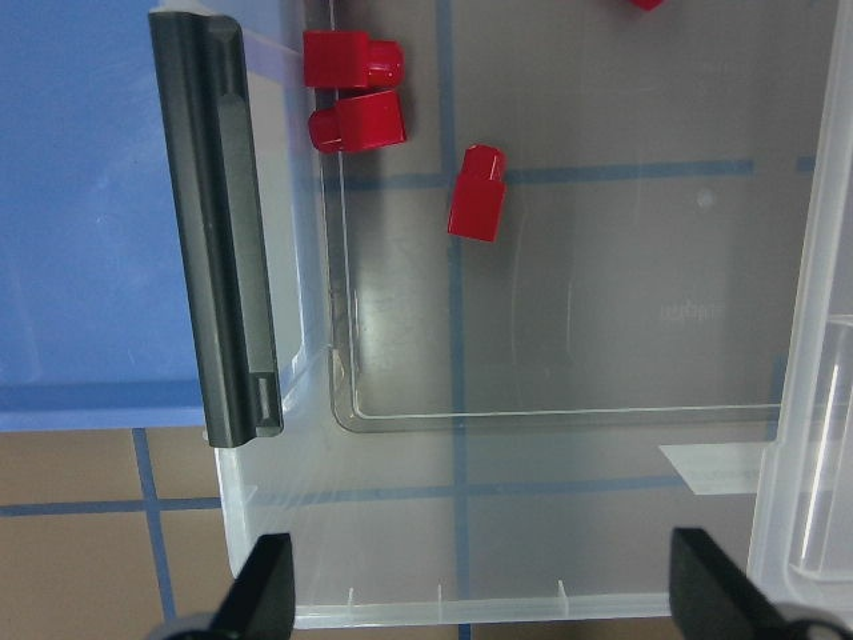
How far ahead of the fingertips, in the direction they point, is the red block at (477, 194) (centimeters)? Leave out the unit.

23.2

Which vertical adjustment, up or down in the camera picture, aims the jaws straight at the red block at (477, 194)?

up

